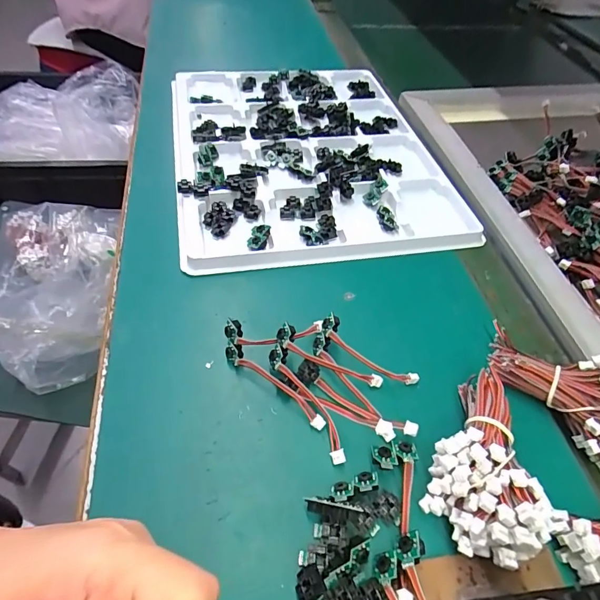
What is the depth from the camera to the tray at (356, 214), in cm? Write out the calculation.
Opposite edges: (178, 244), (483, 228)
Actual span across the view ≈ 35.1 cm
Span in the image = √((483 - 178)² + (244 - 228)²) = 305 px
Focal length ≈ 410 px
Distance from the camera = focal length × actual span / span in the image = 410 × 35.1 / 305 = 47.2 cm
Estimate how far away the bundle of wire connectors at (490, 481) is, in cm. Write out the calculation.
Opposite edges: (458, 388), (533, 558)
Actual span across the view ≈ 11.1 cm
Span in the image = √((533 - 458)² + (558 - 388)²) = 186 px
Distance from the camera = focal length × actual span / span in the image = 410 × 11.1 / 186 = 24.5 cm
